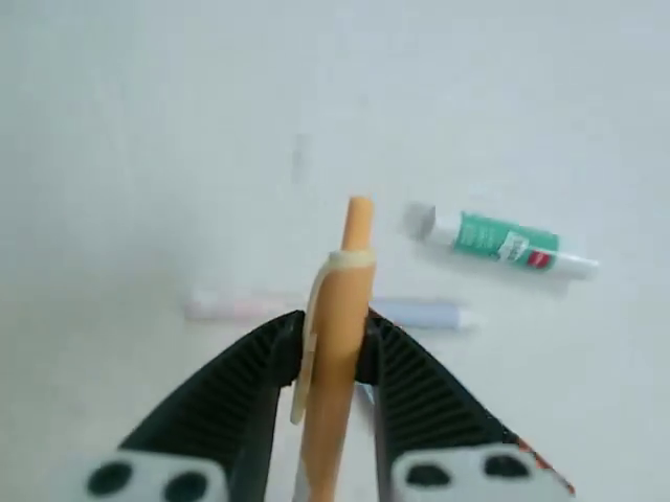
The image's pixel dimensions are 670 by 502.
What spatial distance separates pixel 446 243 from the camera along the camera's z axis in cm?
25.2

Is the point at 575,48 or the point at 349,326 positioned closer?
the point at 349,326

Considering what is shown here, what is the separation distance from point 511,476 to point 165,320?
19.5 cm

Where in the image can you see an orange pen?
(355, 241)

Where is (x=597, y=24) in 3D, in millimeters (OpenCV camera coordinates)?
(144, -130, 271)

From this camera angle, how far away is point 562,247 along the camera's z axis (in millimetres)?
258

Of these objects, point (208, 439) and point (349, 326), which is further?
point (349, 326)

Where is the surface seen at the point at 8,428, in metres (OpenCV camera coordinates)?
(-0.160, 0.084, 0.222)

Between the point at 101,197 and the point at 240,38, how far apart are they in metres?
0.108

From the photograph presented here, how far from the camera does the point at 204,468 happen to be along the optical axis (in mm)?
78

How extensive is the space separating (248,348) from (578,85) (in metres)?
0.246

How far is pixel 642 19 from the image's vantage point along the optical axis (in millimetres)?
278

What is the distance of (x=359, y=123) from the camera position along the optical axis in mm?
253

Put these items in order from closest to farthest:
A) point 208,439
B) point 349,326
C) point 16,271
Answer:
point 208,439
point 349,326
point 16,271

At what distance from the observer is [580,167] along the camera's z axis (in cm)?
26.3

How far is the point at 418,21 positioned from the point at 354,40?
1.47 inches

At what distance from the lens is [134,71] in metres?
0.241

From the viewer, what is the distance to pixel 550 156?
0.262 metres
